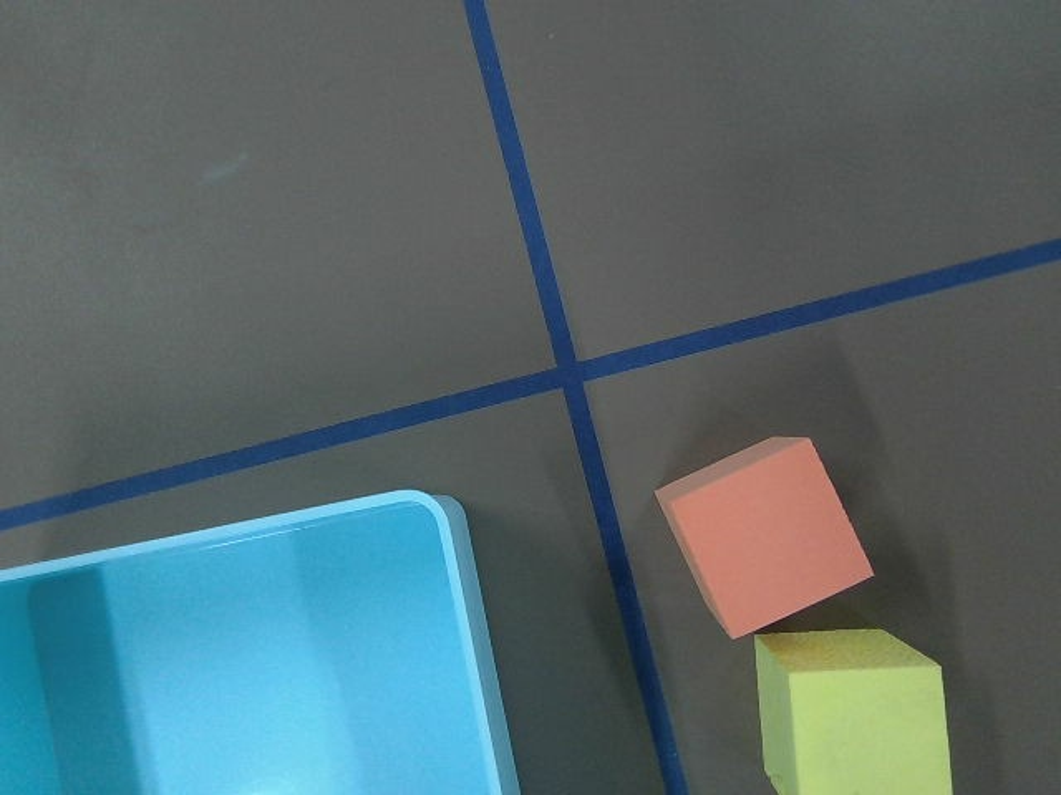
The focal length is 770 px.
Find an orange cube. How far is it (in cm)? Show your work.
Position in the image: (763, 535)
Opposite edges: (690, 568), (839, 499)
Apparent span = √((839 - 690)² + (568 - 499)²) = 164 px
True span ≈ 6.5 cm
Depth = focal length × true span / apparent span = 770 × 6.5 / 164 = 30.5 cm
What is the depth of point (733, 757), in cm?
36.1
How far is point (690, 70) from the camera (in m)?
0.372
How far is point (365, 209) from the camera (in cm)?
37.6
